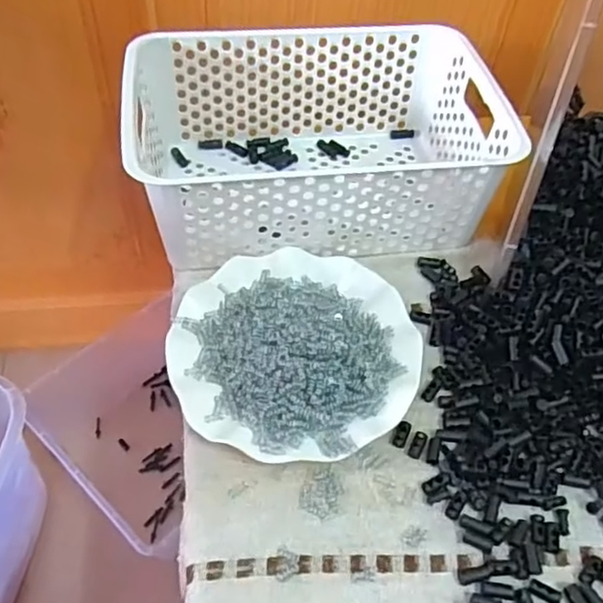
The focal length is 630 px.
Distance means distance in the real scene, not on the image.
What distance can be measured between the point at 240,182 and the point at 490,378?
0.764 feet

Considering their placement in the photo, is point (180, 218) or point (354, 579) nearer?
point (354, 579)

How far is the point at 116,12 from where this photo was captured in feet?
2.087

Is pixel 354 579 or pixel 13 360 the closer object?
pixel 354 579

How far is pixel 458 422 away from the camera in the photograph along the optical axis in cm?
44.9

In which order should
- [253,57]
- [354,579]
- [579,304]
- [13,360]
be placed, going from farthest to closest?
[13,360], [253,57], [579,304], [354,579]

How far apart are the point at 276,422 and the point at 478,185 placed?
24.3 cm

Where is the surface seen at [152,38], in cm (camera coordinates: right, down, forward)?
(-12.9, -22.9, 54.4)

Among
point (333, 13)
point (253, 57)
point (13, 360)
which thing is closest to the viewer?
point (253, 57)

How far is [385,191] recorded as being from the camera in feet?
1.596

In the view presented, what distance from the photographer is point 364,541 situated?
15.78 inches

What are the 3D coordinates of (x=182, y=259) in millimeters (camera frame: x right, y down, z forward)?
(-98, -35, 517)

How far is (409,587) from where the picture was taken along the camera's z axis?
15.16 inches

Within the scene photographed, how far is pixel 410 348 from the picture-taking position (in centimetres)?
46.9

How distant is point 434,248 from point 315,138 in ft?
0.597

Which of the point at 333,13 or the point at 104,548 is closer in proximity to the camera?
the point at 333,13

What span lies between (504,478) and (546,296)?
0.140m

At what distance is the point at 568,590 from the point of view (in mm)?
383

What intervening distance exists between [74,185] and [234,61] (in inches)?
12.48

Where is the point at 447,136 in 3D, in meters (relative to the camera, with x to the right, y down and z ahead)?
(0.145, -0.164, 0.619)

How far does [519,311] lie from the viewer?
47.0cm

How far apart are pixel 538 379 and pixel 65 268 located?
2.359 ft

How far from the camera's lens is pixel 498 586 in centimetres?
38.0
